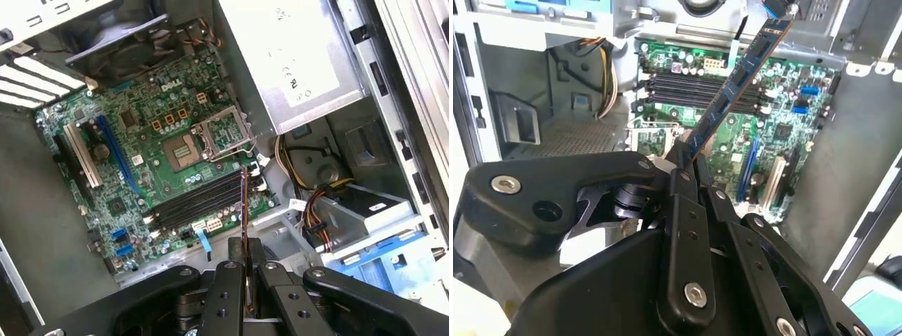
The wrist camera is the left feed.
(1) What's the z-distance of point x=338, y=62 from the camera? I need it in cm.
Solution: 21.7 centimeters
(2) In the actual world, point x=358, y=168 is how far from point x=89, y=252? I need it in cm.
Solution: 35.5 centimeters
(3) what depth is point x=225, y=153 at
I need it in cm.
Solution: 36.4 centimeters
(4) What distance is there between point x=80, y=201 and point x=338, y=62? I need it in cm.
Solution: 34.7 centimeters
(5) Is it the case that point x=276, y=78 lies farther from the camera than point x=86, y=113? Return a boolean.
Solution: false
(6) Measure point x=276, y=78 to point x=86, y=113, straight line. I need it in cm.
Solution: 26.3 centimeters
(7) What distance separates point x=80, y=201 from the camera? I need it in cm.
Solution: 37.1 centimeters
